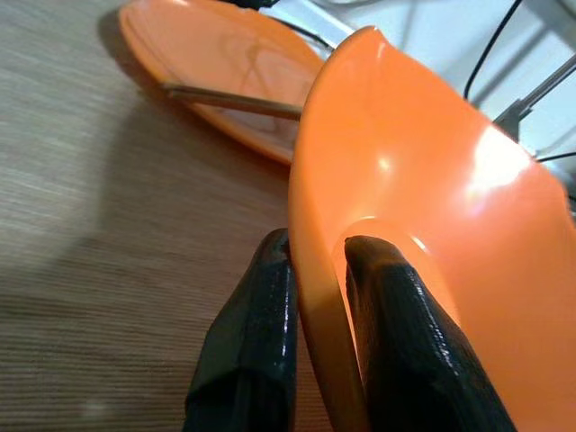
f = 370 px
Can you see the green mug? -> Nope.
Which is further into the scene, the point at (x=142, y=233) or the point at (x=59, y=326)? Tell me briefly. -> The point at (x=142, y=233), it's more distant.
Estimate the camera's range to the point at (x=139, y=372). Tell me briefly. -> Estimated at 105 millimetres.
